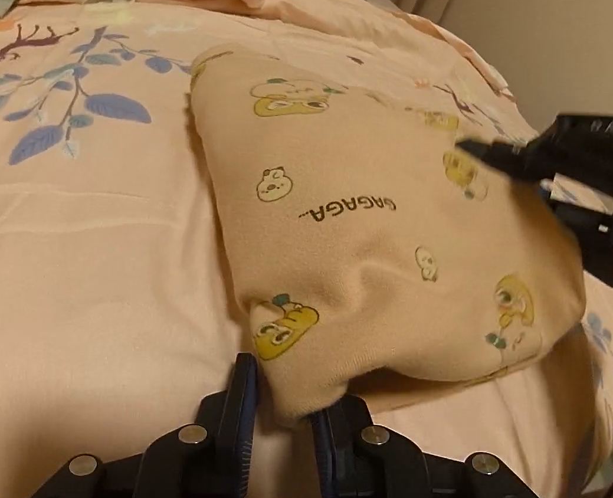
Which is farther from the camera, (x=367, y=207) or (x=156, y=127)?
(x=156, y=127)

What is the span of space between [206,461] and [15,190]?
143 mm

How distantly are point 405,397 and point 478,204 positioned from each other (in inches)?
3.72

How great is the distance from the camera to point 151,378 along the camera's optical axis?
9.6cm

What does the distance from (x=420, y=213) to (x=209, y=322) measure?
3.46 inches

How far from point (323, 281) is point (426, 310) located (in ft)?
0.119

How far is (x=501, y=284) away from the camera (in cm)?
14.5

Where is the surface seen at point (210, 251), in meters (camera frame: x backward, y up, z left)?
(-0.139, -0.001, 0.037)

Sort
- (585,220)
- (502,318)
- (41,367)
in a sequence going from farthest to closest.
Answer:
(585,220), (502,318), (41,367)

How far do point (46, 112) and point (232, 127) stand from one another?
0.132 meters

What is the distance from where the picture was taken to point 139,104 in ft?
0.679

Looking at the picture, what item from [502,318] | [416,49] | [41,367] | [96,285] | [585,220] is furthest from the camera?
[416,49]

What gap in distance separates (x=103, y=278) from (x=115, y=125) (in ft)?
0.378

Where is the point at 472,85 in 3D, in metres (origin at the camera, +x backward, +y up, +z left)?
(-0.673, 0.356, -0.361)

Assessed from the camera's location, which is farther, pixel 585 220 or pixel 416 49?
pixel 416 49

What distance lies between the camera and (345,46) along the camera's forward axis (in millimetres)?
503

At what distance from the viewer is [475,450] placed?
0.118m

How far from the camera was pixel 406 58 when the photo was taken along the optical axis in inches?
24.25

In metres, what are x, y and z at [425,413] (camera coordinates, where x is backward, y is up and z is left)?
(-0.122, -0.061, -0.046)

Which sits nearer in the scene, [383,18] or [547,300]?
[547,300]

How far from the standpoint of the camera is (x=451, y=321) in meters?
0.121

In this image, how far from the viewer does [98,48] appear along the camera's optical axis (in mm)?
269

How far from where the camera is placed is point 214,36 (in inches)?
14.58
